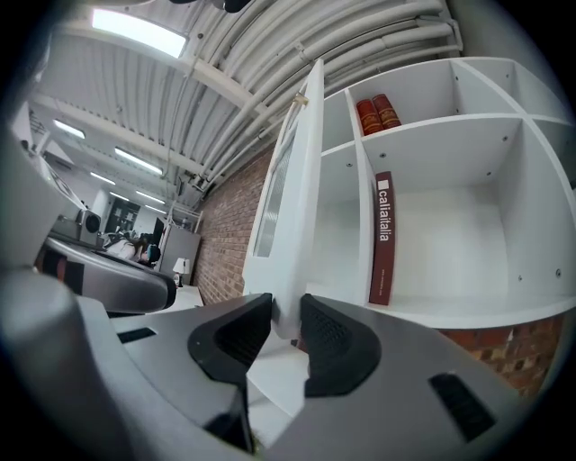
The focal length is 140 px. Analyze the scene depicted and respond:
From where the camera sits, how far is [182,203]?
3808 millimetres

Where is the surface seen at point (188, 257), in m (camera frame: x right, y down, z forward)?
(-1.558, 0.455, 1.820)

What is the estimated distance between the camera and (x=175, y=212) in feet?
7.390

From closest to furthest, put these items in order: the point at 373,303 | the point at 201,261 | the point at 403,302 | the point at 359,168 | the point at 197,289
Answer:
1. the point at 373,303
2. the point at 359,168
3. the point at 403,302
4. the point at 197,289
5. the point at 201,261

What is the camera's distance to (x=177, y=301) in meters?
1.000

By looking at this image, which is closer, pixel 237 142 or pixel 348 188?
pixel 348 188

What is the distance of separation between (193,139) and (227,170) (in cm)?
84.0

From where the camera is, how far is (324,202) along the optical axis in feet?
1.617

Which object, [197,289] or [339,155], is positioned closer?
[339,155]

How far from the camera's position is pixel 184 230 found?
5.938ft

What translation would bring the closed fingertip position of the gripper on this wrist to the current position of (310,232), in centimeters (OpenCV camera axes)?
(2.5, -5.0, 0.6)

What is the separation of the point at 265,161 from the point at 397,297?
4.661 feet

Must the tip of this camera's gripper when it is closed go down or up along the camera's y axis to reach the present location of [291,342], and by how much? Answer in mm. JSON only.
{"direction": "down", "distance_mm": 394}

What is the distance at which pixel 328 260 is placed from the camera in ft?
1.442

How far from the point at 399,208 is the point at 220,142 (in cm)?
179.2

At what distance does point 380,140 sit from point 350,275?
363mm

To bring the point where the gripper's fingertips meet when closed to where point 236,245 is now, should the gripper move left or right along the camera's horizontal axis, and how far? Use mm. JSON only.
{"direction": "left", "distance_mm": 448}

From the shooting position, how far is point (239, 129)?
1.390 metres

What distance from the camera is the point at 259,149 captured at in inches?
58.21

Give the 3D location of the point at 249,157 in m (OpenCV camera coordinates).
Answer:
(-0.512, -0.944, 1.637)

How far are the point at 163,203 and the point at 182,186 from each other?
1715mm

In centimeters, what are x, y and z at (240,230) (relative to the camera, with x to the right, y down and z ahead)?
(-41.9, 1.9, 115.3)

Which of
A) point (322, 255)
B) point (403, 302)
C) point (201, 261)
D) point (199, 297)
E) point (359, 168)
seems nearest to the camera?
point (359, 168)

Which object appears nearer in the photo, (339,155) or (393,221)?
(393,221)

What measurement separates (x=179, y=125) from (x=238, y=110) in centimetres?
107.1

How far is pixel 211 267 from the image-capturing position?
1.410 metres

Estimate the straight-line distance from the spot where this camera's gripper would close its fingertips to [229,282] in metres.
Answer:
1.129
